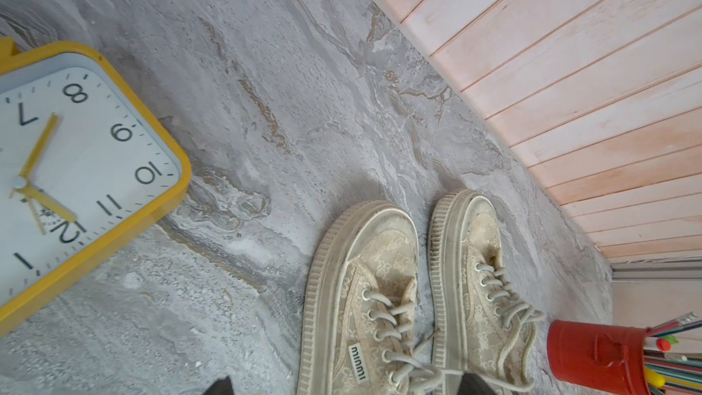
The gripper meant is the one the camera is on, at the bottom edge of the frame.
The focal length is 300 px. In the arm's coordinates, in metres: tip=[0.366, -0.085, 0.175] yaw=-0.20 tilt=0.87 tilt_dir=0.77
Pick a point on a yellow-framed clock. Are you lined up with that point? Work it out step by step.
Yellow-framed clock: pixel (45, 178)
Spot straight below the gripper: (229, 331)
Error right in the image ≈ -0.108 m
Error up in the image ≈ 0.085 m
Image right, in the arm's axes = (cos(yaw), sin(yaw)) = (cos(-0.20), sin(-0.20)) = (0.980, -0.199)
Image up, in the arm's axes = (-sin(yaw), cos(yaw)) = (0.199, 0.980)
Move = error right * image right + error up * image up = -0.108 * (0.980, -0.199) + 0.085 * (0.199, 0.980) = (-0.089, 0.105) m
New position = tip + move = (0.366, -0.085) + (-0.089, 0.105) = (0.277, 0.020) m
Length of the move = sqrt((-0.089)^2 + 0.105^2) = 0.138 m
Lined up (within 0.02 m)? 0.138 >= 0.02, so no
